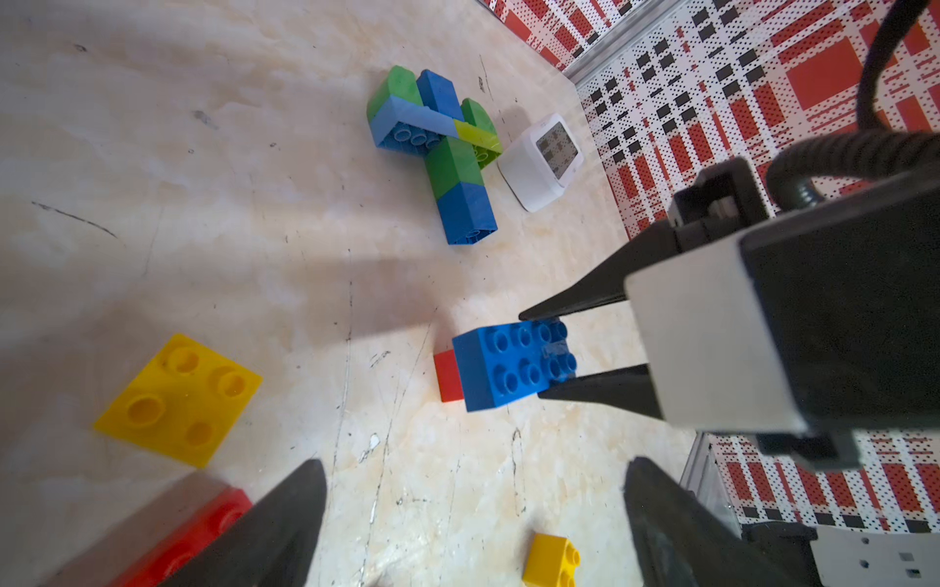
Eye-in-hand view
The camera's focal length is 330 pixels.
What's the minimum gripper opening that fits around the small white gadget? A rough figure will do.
8cm.
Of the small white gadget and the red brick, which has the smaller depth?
The red brick.
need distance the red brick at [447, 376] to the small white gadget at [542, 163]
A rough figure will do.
24cm.
